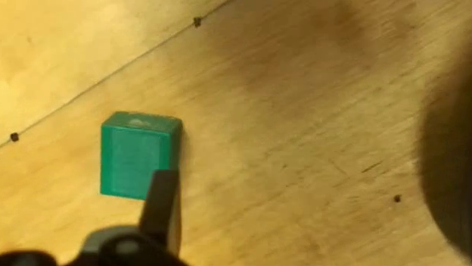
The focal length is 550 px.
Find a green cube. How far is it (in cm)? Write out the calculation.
Position in the image: (138, 135)
Endpoints: (134, 197), (143, 114)
Size in pixels = sqrt((143 - 134)^2 + (197 - 114)^2) = 83 px
True size: about 4.3 cm
Depth = focal length * true size / size in pixels = 550 * 4.3 / 83 = 28.5 cm
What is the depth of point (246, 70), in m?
0.28
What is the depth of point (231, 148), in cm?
29.7
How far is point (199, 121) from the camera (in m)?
0.29
